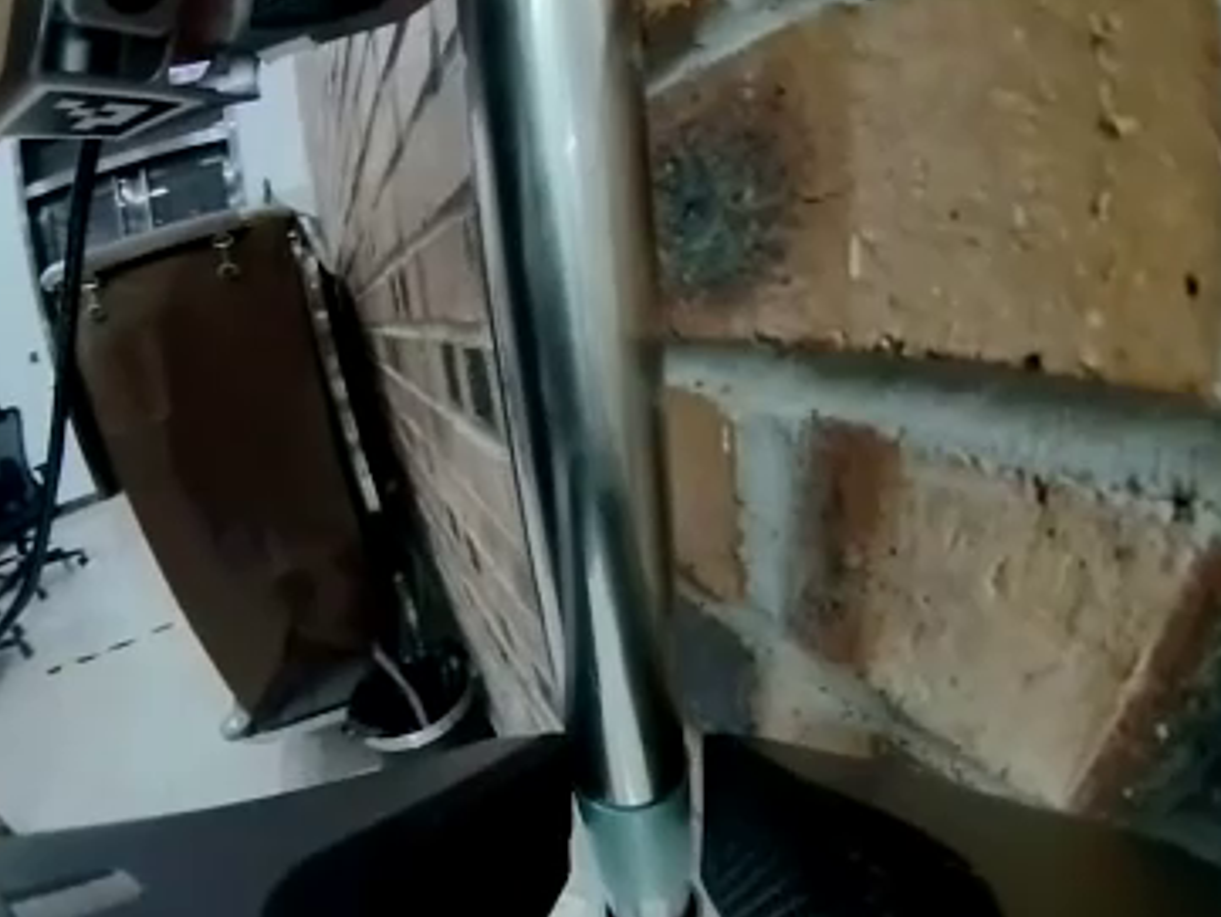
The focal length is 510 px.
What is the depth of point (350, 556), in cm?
84.7
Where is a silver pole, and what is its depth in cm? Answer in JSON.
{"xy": [580, 299], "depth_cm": 6.3}
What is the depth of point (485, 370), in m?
0.255
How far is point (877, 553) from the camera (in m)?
0.077
